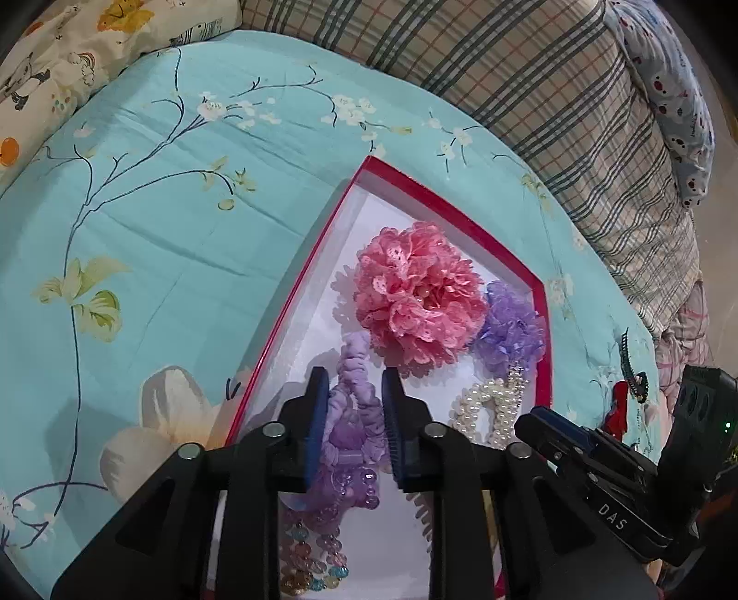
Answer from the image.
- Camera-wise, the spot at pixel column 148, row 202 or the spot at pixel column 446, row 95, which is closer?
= spot at pixel column 148, row 202
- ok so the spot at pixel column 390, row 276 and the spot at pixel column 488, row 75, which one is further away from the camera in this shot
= spot at pixel column 488, row 75
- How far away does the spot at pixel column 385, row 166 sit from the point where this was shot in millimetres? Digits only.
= 201
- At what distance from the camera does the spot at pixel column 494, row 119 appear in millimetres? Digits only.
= 294
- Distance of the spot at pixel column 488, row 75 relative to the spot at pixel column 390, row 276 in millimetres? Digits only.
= 330
